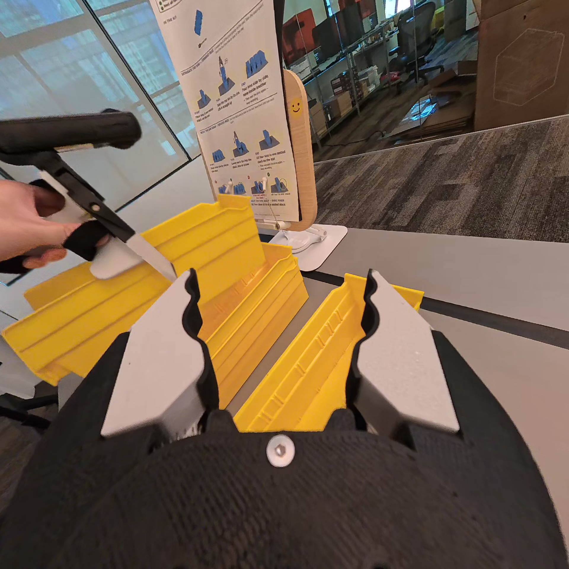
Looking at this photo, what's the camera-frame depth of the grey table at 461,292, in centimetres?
36.0 centimetres.

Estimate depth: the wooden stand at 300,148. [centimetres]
36.8 centimetres.

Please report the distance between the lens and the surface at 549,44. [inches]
59.7 inches.

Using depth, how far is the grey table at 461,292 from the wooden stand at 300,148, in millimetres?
330 millimetres.

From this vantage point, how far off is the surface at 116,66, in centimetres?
240.1 centimetres.

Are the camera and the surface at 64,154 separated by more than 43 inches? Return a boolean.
True

